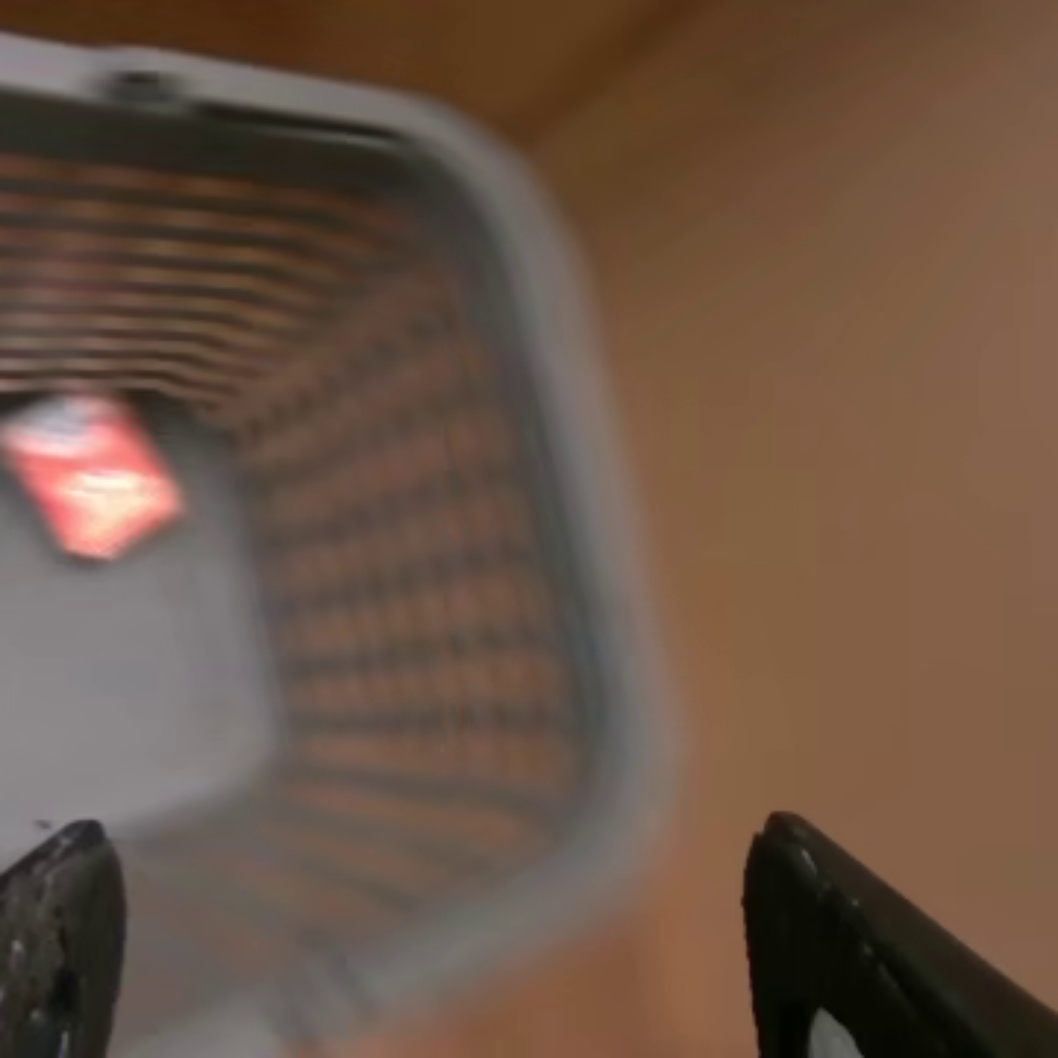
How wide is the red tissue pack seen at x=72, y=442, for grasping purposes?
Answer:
approx. 64 mm
